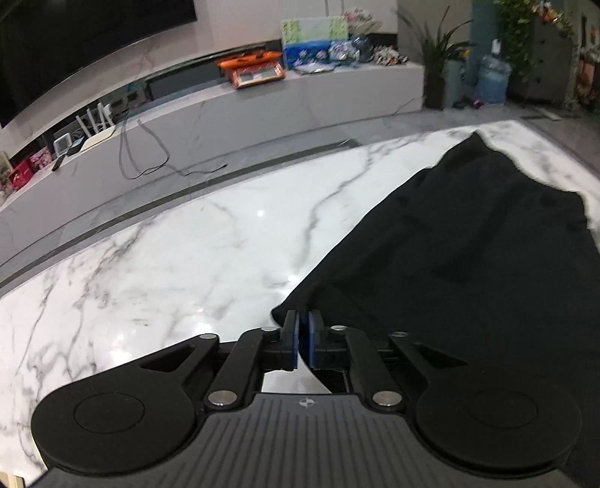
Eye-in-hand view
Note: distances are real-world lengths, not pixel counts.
Can you estimate how far point 391,34 is from point 411,380? -> About 1854 millimetres.
How far is point 140,212 from me, looking through this camera? -> About 1048 millimetres.
in the picture how much farther away point 349,80 is than point 411,380 -> About 1116 millimetres.
What is the direct line distance between point 533,332 and point 304,64? -> About 1513 millimetres.
Ranking point 150,314 and point 304,64 by distance from the camera, which comes out farther? -> Point 304,64.
Which has more distance from the camera: point 533,332 or point 391,34? -> Point 391,34.
